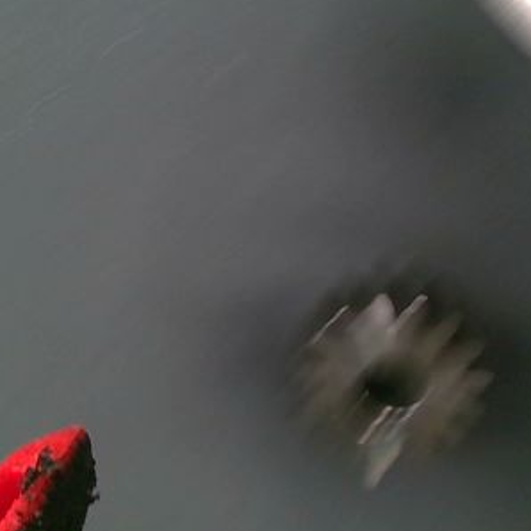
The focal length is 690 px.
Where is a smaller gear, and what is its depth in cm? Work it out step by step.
Pixel: (407, 407)
Opposite edges: (334, 430), (458, 322)
Span in pixels = sqrt((458 - 334)^2 + (430 - 322)^2) = 164 px
Real span: about 4.2 cm
Depth = focal length * real span / span in pixels = 690 * 4.2 / 164 = 17.7 cm
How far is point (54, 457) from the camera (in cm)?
8.6
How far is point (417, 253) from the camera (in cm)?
15.5
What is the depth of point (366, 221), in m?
0.153
